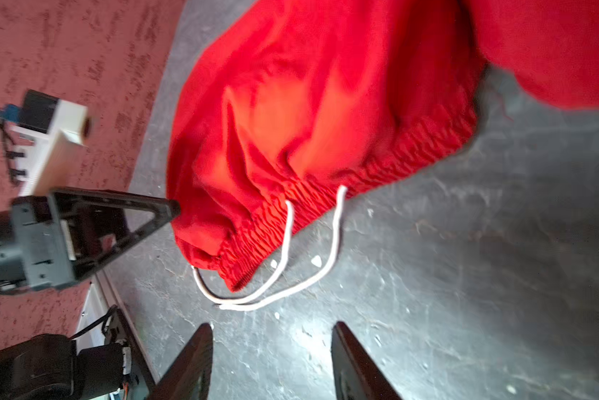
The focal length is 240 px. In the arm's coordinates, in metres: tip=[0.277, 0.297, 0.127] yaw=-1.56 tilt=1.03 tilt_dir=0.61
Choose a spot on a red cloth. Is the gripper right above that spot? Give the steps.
Red cloth: at (352, 99)
Going straight down, the gripper lands at: (374, 311)
Offset right in the image ≈ 0.041 m (measured in the arm's xy plane; from this camera angle, the point appears left of the landing spot)
Offset up in the image ≈ 0.090 m
Image right, in the arm's axes = (cos(yaw), sin(yaw)) = (cos(-1.56), sin(-1.56)) = (0.011, -1.000)
Image up, in the arm's axes = (-sin(yaw), cos(yaw)) = (1.000, 0.011)
Move = offset right × image right + offset up × image up = 0.041 × (0.011, -1.000) + 0.090 × (1.000, 0.011) = (0.090, -0.040) m
Goal = tip + move = (0.277, 0.297) + (0.090, -0.040) = (0.367, 0.257) m
Length of the move = √(0.090² + (-0.040)²) = 0.098 m
Lined up (within 0.02 m)? 0.098 ≥ 0.02, so no
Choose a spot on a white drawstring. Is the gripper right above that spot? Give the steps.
White drawstring: at (228, 304)
Going straight down, the gripper lands at: (374, 311)
Offset right in the image ≈ -0.158 m
Offset up in the image ≈ -0.001 m
Image right, in the arm's axes = (cos(yaw), sin(yaw)) = (cos(-1.56), sin(-1.56)) = (0.011, -1.000)
Image up, in the arm's axes = (-sin(yaw), cos(yaw)) = (1.000, 0.011)
Move = offset right × image right + offset up × image up = -0.158 × (0.011, -1.000) + (-0.001) × (1.000, 0.011) = (-0.003, 0.158) m
Goal = tip + move = (0.277, 0.297) + (-0.003, 0.158) = (0.274, 0.455) m
Length of the move = √((-0.003)² + 0.158²) = 0.158 m
Lined up (within 0.02 m)? 0.158 ≥ 0.02, so no
